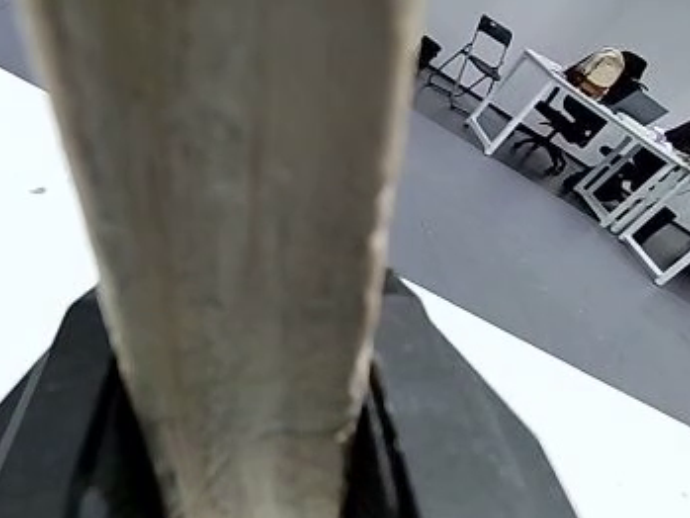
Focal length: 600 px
Would you say the point at (311, 186) lies more than 1in from where the camera is? yes
I'd like the distance from the camera to the point at (445, 372). ~2.5in
Is the point at (10, 121) or the point at (641, 505) the nearer one? the point at (10, 121)
